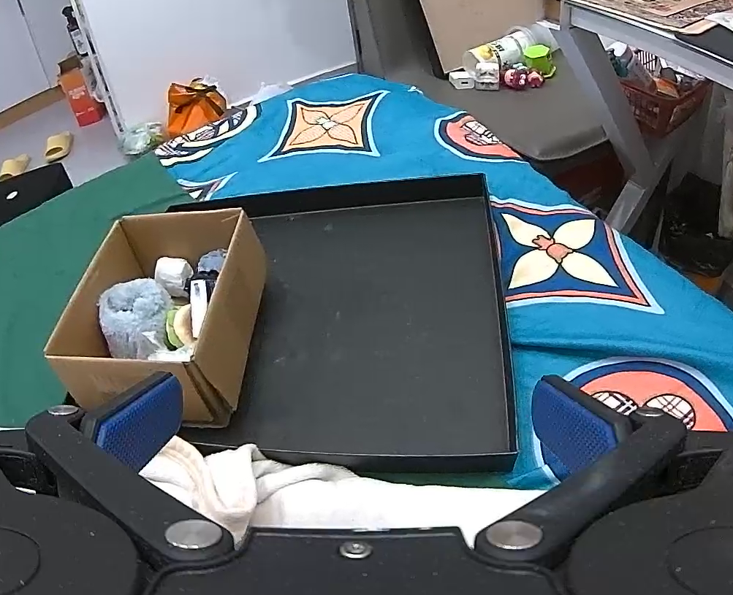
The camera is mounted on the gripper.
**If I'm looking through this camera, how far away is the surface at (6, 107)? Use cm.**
234.5 centimetres

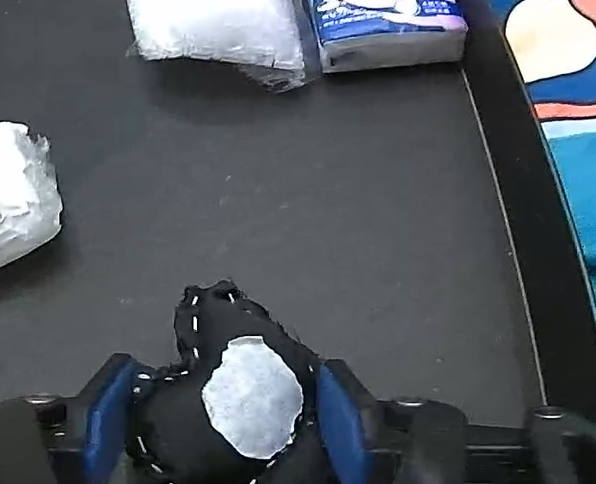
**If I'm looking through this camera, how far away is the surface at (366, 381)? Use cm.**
16.6 centimetres

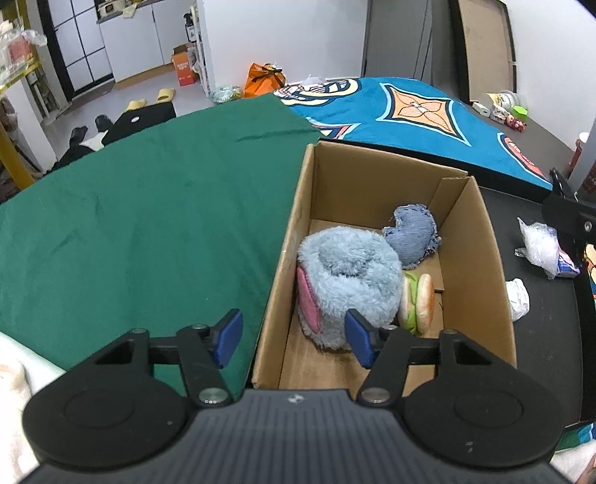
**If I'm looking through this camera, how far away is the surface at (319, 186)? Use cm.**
26.0 centimetres

